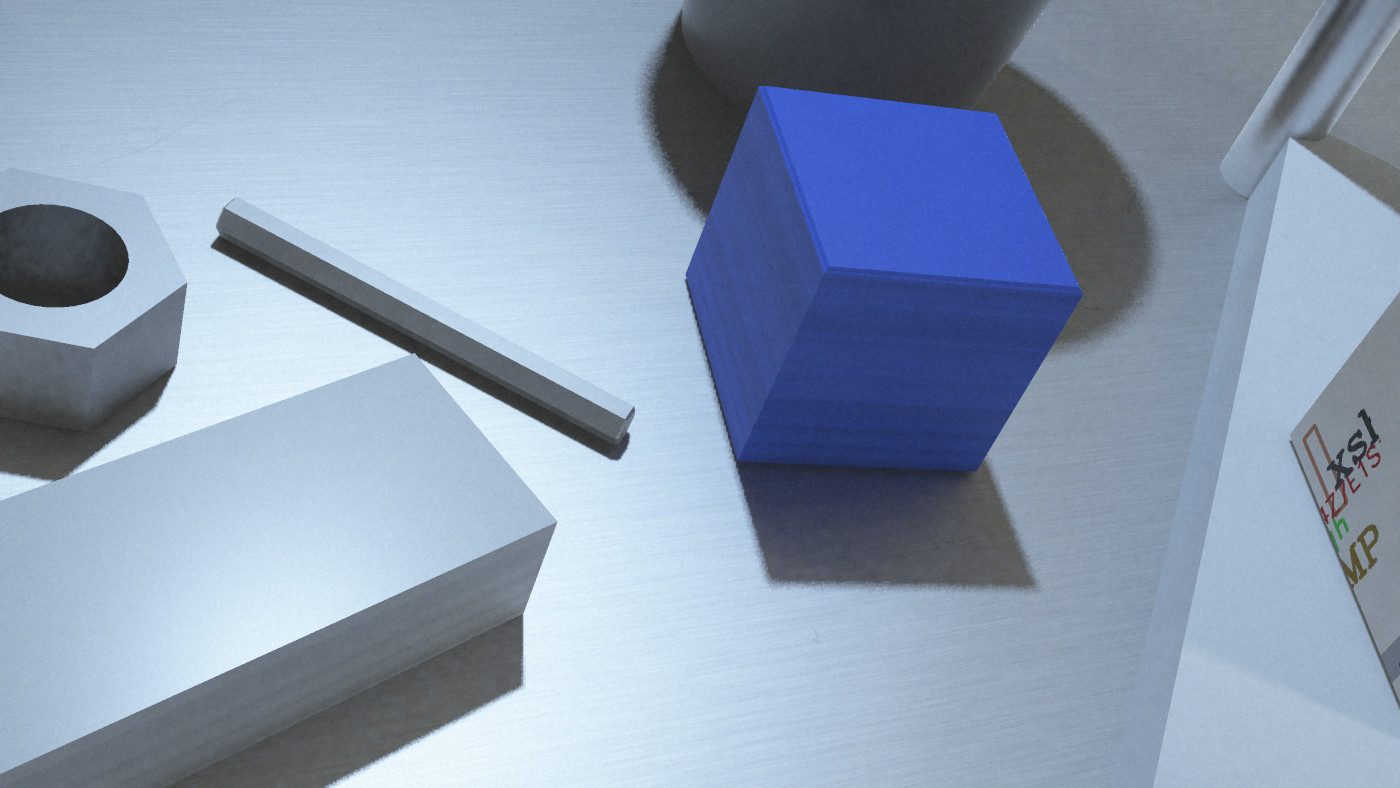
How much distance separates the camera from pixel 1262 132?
0.37 m

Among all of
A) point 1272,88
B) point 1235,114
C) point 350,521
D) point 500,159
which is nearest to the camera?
point 350,521

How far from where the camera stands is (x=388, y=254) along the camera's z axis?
0.962 ft

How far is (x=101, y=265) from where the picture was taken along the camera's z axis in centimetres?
26.1

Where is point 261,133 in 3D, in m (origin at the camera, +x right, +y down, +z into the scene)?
(-0.074, -0.044, 0.305)

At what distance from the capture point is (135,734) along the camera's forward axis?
0.20 m

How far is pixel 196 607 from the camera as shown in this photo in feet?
0.70

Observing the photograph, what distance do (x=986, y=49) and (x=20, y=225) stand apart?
175 millimetres

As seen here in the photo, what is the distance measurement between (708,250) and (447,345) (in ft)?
0.16

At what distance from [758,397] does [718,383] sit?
0.058ft

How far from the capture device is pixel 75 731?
197 millimetres

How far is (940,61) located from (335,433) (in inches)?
5.87

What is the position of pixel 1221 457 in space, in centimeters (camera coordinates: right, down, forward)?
(8.5, 1.0, 29.3)

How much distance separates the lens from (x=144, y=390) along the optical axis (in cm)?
25.9

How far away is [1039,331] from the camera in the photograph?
27.4 centimetres

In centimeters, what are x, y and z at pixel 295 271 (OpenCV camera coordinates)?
(-6.3, -1.9, 28.1)

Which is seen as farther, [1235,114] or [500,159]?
[1235,114]

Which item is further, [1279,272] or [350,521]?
[1279,272]

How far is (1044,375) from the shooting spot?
1.054ft

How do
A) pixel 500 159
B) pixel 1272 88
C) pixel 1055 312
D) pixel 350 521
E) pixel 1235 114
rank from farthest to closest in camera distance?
pixel 1235 114
pixel 1272 88
pixel 500 159
pixel 1055 312
pixel 350 521

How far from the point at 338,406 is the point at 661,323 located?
0.246 ft

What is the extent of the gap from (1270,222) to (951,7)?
3.08 inches
